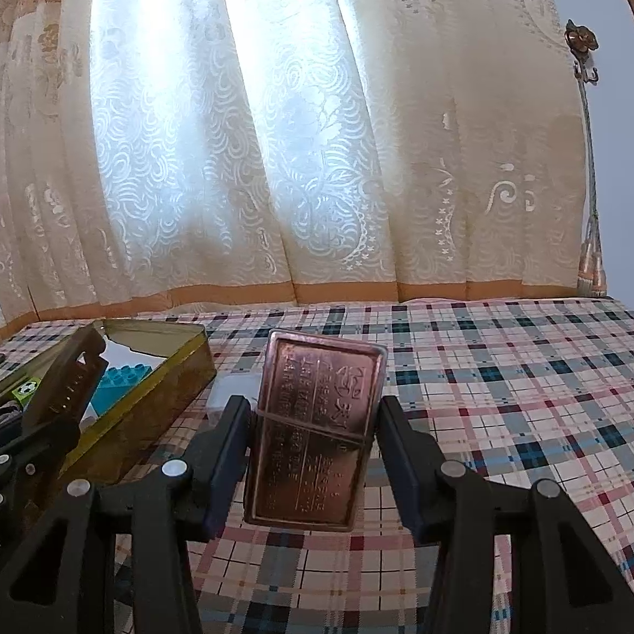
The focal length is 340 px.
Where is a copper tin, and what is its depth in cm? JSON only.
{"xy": [320, 383], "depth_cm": 11.3}
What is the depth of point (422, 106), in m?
0.345
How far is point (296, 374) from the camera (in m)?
0.113
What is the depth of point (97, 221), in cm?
45.6
